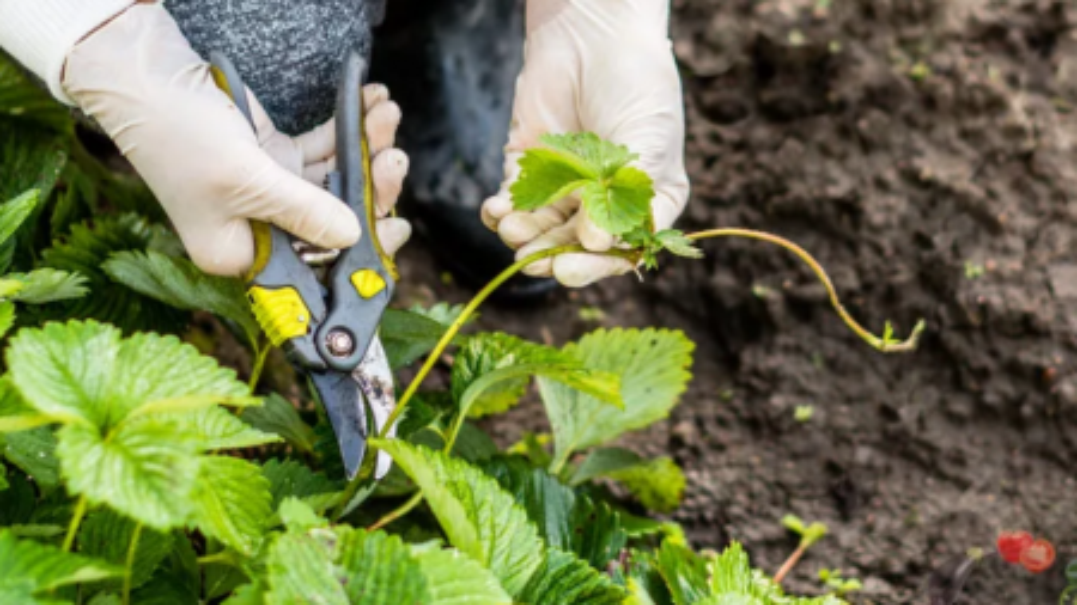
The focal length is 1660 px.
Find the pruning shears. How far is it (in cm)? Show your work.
Position in the image: (336, 295)
Edges: (345, 56), (350, 477)
Apparent span = √((350 - 345)² + (477 - 56)²) = 421 px
Actual span ≈ 20.2 cm
Depth = focal length · actual span / apparent span = 1660 · 20.2 / 421 = 79.6 cm
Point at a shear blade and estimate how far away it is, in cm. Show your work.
Position in the image: (360, 407)
Edges: (350, 479), (374, 338)
Apparent span = √((374 - 350)² + (479 - 338)²) = 143 px
Actual span ≈ 6.8 cm
Depth = focal length · actual span / apparent span = 1660 · 6.8 / 143 = 78.9 cm
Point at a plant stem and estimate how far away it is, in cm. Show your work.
Position in the image: (443, 347)
Edges: (333, 517), (573, 245)
Apparent span = √((573 - 333)² + (517 - 245)²) = 363 px
Actual span ≈ 15.9 cm
Depth = focal length · actual span / apparent span = 1660 · 15.9 / 363 = 72.7 cm
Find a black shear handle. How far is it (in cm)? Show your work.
Position in the image: (367, 254)
Edges: (353, 369), (355, 51)
Apparent span = √((355 - 353)² + (369 - 51)²) = 318 px
Actual span ≈ 15.4 cm
Depth = focal length · actual span / apparent span = 1660 · 15.4 / 318 = 80.4 cm
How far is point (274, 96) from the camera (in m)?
0.90
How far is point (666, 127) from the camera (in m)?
0.88
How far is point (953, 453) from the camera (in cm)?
96.4
